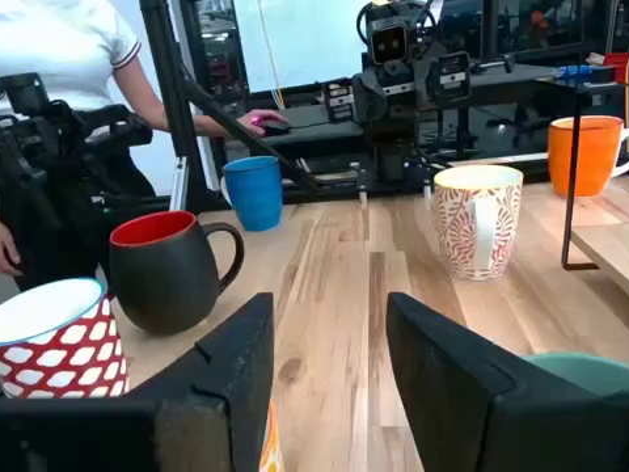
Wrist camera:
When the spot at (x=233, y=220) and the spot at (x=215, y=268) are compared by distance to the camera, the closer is the spot at (x=215, y=268).
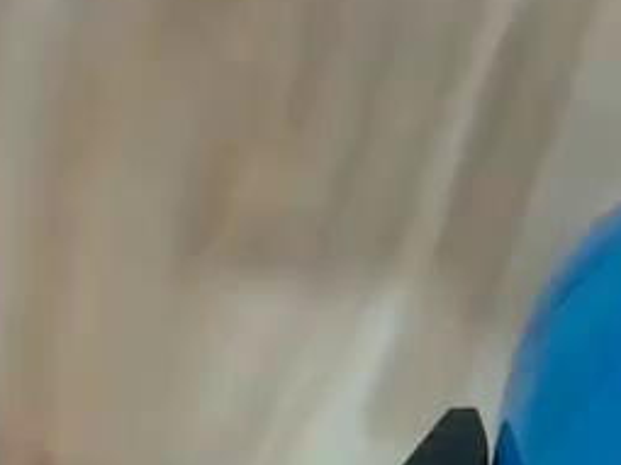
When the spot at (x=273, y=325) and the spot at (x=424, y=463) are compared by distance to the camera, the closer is the spot at (x=424, y=463).
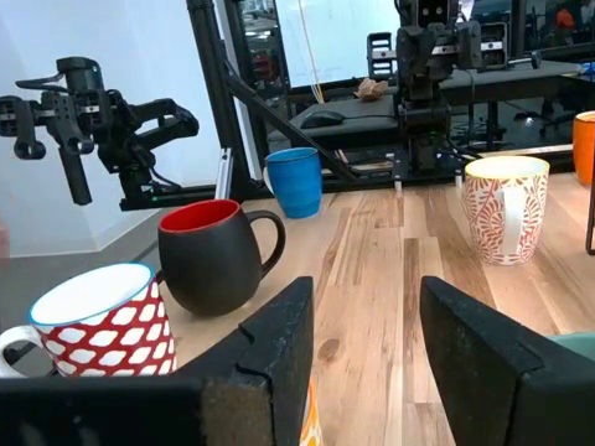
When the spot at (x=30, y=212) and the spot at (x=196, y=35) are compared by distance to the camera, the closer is the spot at (x=196, y=35).
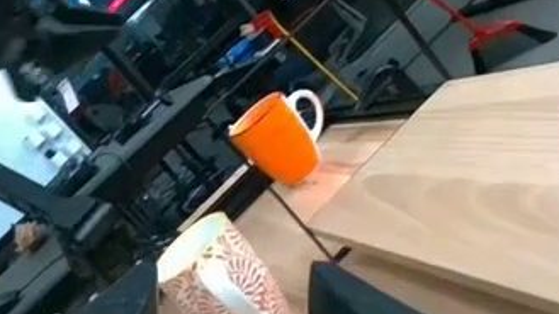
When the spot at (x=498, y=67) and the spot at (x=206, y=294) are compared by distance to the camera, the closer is the spot at (x=206, y=294).
